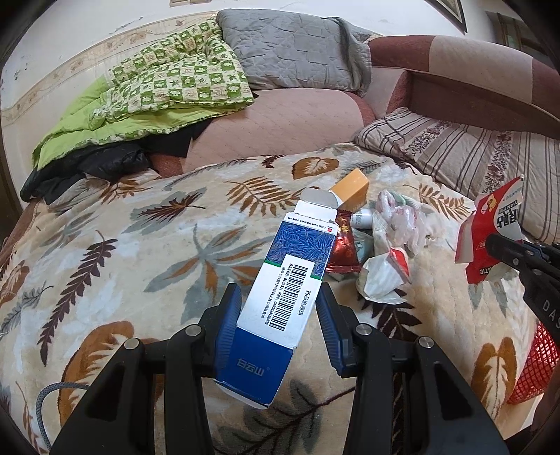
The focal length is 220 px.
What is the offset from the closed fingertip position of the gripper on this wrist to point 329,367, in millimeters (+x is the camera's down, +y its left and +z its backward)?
(70, -40, -11)

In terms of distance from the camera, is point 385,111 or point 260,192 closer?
point 260,192

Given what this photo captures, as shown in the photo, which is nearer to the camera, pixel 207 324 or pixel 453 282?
pixel 207 324

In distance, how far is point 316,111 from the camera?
2.001 feet

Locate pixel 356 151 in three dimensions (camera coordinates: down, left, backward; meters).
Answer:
(-0.252, -0.240, -0.600)

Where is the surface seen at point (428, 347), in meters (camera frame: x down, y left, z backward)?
(0.044, -0.058, -0.060)

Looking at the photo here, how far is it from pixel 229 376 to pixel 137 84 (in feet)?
2.264

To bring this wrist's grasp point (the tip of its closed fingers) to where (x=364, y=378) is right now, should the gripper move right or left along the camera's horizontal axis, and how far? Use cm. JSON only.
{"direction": "right", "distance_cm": 2.8}

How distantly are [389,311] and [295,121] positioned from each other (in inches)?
23.04

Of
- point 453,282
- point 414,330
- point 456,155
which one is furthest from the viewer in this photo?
point 456,155

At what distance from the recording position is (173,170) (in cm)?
53.7

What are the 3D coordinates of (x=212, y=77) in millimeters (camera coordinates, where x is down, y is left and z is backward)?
(-424, 180, -454)

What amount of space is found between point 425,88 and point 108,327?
3.602ft

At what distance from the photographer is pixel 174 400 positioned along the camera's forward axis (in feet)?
0.138

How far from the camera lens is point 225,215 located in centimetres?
32.3

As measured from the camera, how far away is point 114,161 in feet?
1.266

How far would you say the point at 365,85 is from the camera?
0.709 metres

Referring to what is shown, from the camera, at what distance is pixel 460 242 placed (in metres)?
0.152

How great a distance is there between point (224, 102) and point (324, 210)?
510mm

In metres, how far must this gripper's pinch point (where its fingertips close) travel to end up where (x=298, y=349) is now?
0.068

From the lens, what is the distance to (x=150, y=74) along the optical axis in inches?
16.24

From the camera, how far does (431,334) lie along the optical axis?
14.8 cm

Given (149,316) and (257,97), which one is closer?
(149,316)

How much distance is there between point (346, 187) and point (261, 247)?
12.8cm

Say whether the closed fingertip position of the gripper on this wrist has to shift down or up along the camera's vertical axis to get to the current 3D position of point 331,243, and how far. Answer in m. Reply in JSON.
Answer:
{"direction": "up", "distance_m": 0.029}

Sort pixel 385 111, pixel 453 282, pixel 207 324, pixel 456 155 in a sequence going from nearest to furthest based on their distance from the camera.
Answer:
pixel 207 324
pixel 453 282
pixel 456 155
pixel 385 111

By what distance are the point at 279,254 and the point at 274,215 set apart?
0.667ft
